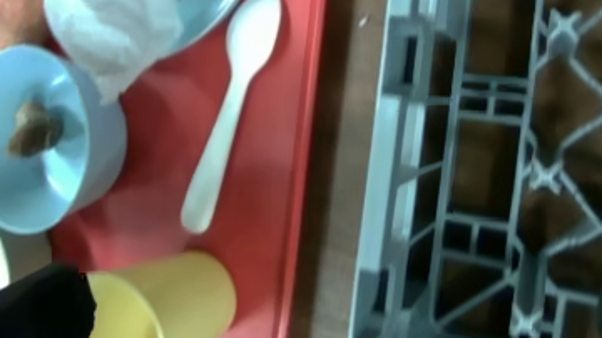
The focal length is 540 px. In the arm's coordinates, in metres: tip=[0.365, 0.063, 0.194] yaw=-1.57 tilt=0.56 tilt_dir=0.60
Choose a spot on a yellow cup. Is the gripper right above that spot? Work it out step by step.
Yellow cup: pixel (171, 310)
Going straight down, the gripper lands at: (472, 168)
Offset right in the picture ~ -0.143 m
Offset up in the picture ~ -0.072 m
Picture right, in the arm's axes = (cos(yaw), sin(yaw)) = (cos(-1.57), sin(-1.57)) = (0.001, -1.000)
Picture up, in the arm's axes = (-sin(yaw), cos(yaw)) = (1.000, 0.001)
Move = offset right * picture right + offset up * picture up = -0.143 * (0.001, -1.000) + (-0.072) * (1.000, 0.001) = (-0.072, 0.143) m
Target = tip + move = (0.365, 0.063) + (-0.072, 0.143) = (0.293, 0.206) m
Distance to move = sqrt((-0.072)**2 + 0.143**2) = 0.160 m
Lined up (within 0.02 m)? 0.160 >= 0.02, so no
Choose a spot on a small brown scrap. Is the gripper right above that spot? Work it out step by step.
Small brown scrap: pixel (30, 128)
Going straight down, the gripper lands at: (472, 168)
Offset right in the picture ~ -0.281 m
Offset up in the picture ~ 0.017 m
Picture right, in the arm's axes = (cos(yaw), sin(yaw)) = (cos(-1.57), sin(-1.57)) = (0.001, -1.000)
Picture up, in the arm's axes = (-sin(yaw), cos(yaw)) = (1.000, 0.001)
Move = offset right * picture right + offset up * picture up = -0.281 * (0.001, -1.000) + 0.017 * (1.000, 0.001) = (0.017, 0.281) m
Target = tip + move = (0.365, 0.063) + (0.017, 0.281) = (0.382, 0.344) m
Distance to move = sqrt(0.017**2 + 0.281**2) = 0.282 m
Lined up (within 0.02 m)? 0.282 >= 0.02, so no
